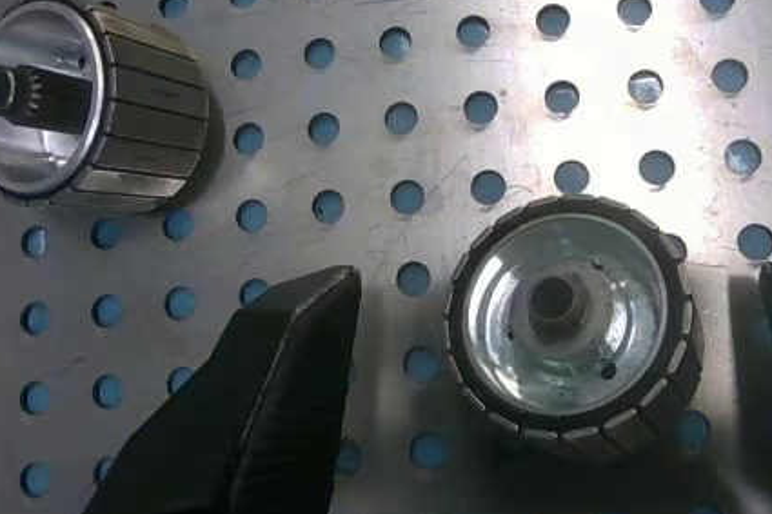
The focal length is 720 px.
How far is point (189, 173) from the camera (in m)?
0.13
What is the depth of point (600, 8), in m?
0.13
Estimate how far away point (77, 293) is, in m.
0.13
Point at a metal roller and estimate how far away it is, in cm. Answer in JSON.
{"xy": [88, 108], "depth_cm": 11.9}
